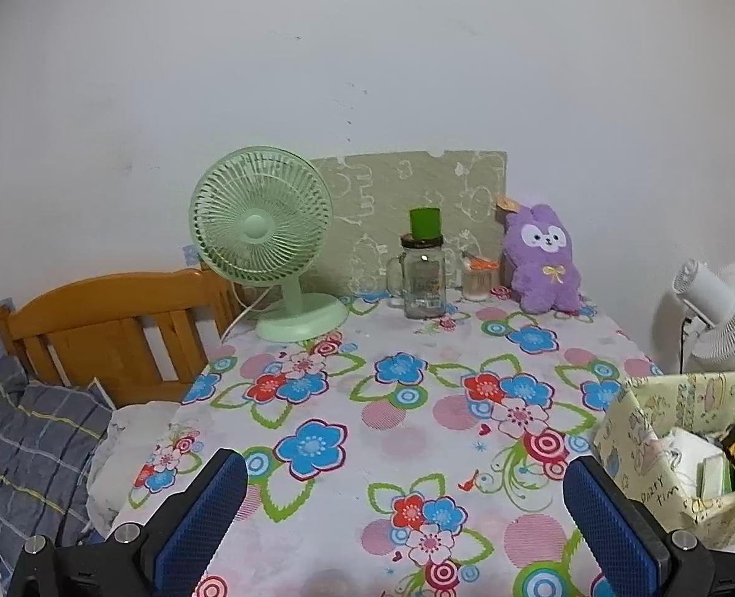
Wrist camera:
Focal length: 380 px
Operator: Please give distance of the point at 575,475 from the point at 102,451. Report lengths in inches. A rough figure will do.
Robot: Around 35 inches.
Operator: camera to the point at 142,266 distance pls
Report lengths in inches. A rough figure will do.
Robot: About 31 inches from the camera.
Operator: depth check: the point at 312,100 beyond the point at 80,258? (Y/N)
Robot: N.
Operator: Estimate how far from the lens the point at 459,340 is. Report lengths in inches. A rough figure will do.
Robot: Depth: 23 inches.
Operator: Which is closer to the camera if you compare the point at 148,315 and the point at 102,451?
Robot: Should be the point at 102,451.
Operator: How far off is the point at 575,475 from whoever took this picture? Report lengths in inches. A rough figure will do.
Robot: Roughly 4 inches from the viewpoint.
